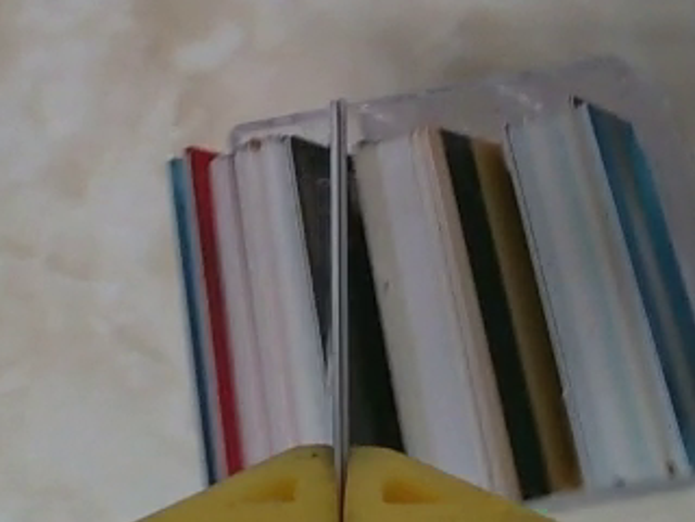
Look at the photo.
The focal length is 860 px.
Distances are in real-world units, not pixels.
distance pixel 654,440 to pixel 498,486 - 0.034 m
depth to pixel 678,138 - 0.250 m
more remote of pixel 654,440 and pixel 200,114 - pixel 200,114
real distance pixel 483,355 to pixel 678,138 - 0.107 m
measured depth of pixel 1,412 - 0.289 m
spatial distance pixel 307,205 to pixel 200,114 - 0.116 m
